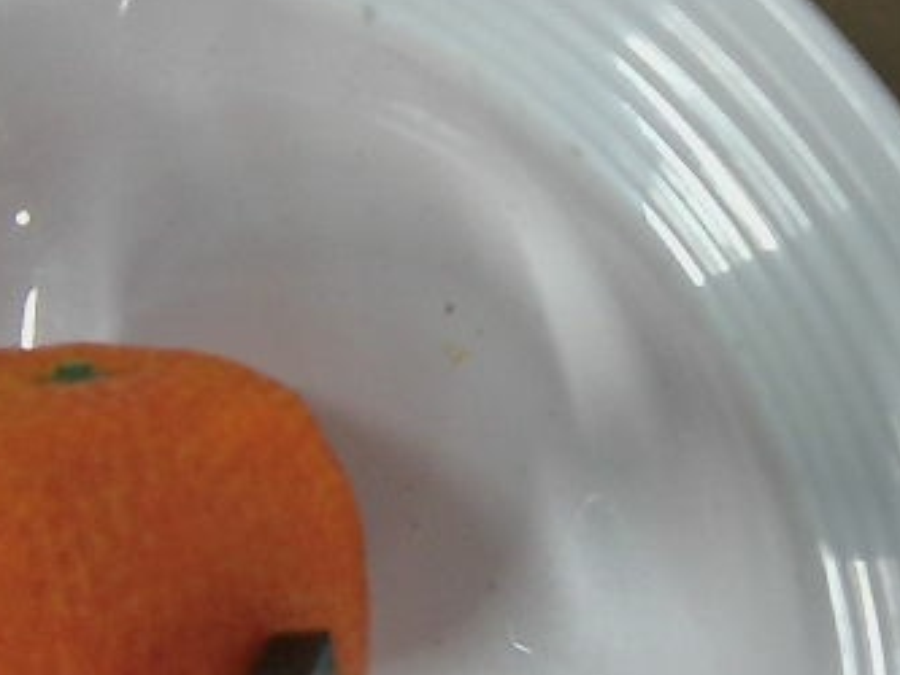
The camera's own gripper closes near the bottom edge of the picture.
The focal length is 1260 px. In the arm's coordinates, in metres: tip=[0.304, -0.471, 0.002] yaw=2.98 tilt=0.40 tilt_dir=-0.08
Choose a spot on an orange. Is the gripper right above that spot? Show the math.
Orange: pixel (28, 562)
Spot straight below the gripper: (711, 651)
Offset right in the picture ≈ -0.057 m
Offset up in the picture ≈ 0.025 m
Picture right, in the arm's axes = (cos(yaw), sin(yaw)) = (cos(2.98), sin(2.98)) = (-0.987, 0.161)
Picture up, in the arm's axes = (-sin(yaw), cos(yaw)) = (-0.161, -0.987)
Move = offset right × picture right + offset up × picture up = -0.057 × (-0.987, 0.161) + 0.025 × (-0.161, -0.987) = (0.052, -0.034) m
New position = tip + move = (0.304, -0.471) + (0.052, -0.034) = (0.356, -0.505) m
Length of the move = √(0.052² + (-0.034)²) = 0.062 m
Lined up (within 0.02 m)? 0.062 ≥ 0.02, so no
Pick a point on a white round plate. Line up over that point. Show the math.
White round plate: pixel (225, 22)
Spot straight below the gripper: (711, 651)
Offset right in the picture ≈ -0.052 m
Offset up in the picture ≈ 0.081 m
Picture right, in the arm's axes = (cos(yaw), sin(yaw)) = (cos(2.98), sin(2.98)) = (-0.987, 0.161)
Picture up, in the arm's axes = (-sin(yaw), cos(yaw)) = (-0.161, -0.987)
Move = offset right × picture right + offset up × picture up = -0.052 × (-0.987, 0.161) + 0.081 × (-0.161, -0.987) = (0.038, -0.088) m
New position = tip + move = (0.304, -0.471) + (0.038, -0.088) = (0.342, -0.559) m
Length of the move = √(0.038² + (-0.088)²) = 0.096 m
Lined up to begin with (within 0.02 m)? 0.096 ≥ 0.02, so no
